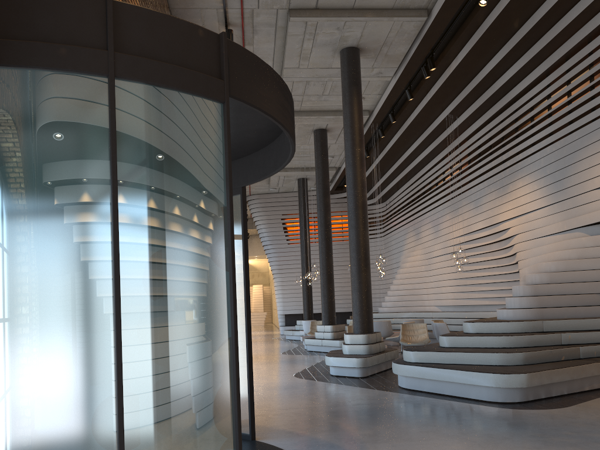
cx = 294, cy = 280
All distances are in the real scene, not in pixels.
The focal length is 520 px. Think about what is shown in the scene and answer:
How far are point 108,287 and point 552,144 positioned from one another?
8.99 meters

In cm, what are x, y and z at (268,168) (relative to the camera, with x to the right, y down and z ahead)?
(-23, -101, 466)

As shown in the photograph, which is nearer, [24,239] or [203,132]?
[24,239]

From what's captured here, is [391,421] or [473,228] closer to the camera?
[391,421]

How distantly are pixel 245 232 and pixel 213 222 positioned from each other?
2.31 m

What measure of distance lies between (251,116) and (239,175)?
114cm

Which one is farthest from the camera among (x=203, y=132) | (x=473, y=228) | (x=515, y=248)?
(x=473, y=228)

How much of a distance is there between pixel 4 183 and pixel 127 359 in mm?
945

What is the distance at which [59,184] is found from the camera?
91.7 inches

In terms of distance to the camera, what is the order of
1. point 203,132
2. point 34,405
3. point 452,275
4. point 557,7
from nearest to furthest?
point 34,405, point 203,132, point 557,7, point 452,275

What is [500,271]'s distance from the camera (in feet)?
40.1

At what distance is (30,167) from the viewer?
7.54 feet

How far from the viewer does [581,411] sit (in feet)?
18.3

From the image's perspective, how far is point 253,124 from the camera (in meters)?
4.10

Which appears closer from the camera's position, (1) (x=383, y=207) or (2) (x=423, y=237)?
(2) (x=423, y=237)

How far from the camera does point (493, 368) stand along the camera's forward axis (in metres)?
6.54

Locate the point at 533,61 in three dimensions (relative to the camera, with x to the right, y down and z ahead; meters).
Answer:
(4.24, -3.89, 9.15)

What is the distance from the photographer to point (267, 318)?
1614 inches

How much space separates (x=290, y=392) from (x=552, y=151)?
6.25 m

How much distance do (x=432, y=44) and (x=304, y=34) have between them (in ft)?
7.88

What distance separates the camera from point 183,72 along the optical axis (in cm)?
262

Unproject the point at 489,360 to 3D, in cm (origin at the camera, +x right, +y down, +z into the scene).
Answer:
(256, 105, 677)

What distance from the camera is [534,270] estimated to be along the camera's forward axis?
8.88 meters
